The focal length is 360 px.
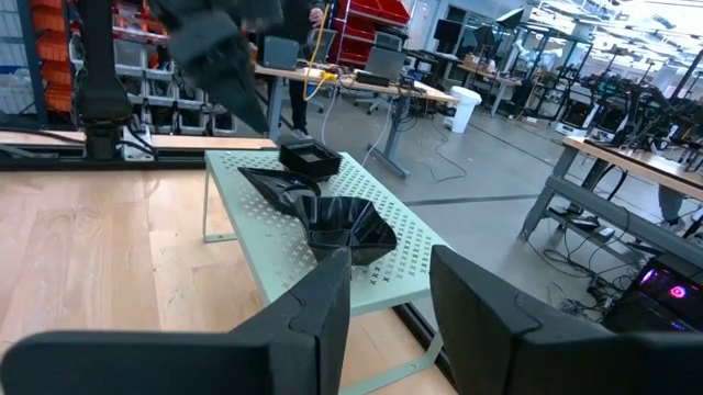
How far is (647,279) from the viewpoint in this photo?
6.099 ft

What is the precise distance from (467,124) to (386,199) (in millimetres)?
5310

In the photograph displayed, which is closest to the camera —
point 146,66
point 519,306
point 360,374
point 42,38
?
point 519,306

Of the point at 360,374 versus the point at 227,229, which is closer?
the point at 360,374

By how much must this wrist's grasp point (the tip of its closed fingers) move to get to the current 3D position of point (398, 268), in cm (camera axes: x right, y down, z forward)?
(3.6, 5.1, 25.5)

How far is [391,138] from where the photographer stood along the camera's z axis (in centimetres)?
321.4

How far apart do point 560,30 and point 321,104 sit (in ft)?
11.678

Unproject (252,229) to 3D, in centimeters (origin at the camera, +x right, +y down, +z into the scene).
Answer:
(-10.2, 3.0, 36.1)

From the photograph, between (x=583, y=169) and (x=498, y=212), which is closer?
(x=583, y=169)

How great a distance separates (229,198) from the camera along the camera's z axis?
40.2 centimetres

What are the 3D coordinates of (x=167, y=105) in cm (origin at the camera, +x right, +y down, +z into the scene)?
(-112.0, -57.3, 214.0)

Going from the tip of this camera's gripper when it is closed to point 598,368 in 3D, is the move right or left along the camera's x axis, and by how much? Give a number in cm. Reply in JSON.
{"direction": "right", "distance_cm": 1.9}

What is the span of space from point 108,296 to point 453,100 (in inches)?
118.19

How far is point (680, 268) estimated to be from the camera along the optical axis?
1.775m

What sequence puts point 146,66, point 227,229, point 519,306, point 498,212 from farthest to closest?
point 498,212 → point 146,66 → point 227,229 → point 519,306

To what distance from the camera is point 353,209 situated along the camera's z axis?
38.8 cm

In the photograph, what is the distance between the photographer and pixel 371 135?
13.438 ft

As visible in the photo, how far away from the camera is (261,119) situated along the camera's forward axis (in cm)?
35.9

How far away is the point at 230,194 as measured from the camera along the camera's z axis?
410 millimetres

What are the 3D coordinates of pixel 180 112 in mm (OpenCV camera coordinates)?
(-1082, -554, 2228)

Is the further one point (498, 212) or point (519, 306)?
point (498, 212)

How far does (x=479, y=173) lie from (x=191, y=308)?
12.220 ft

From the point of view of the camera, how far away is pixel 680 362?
35mm

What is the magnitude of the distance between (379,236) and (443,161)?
364.5cm

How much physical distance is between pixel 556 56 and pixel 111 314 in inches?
240.03

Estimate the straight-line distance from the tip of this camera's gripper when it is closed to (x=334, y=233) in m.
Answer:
0.267

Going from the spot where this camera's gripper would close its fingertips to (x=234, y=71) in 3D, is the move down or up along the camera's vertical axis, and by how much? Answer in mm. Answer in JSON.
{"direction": "up", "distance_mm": 139}
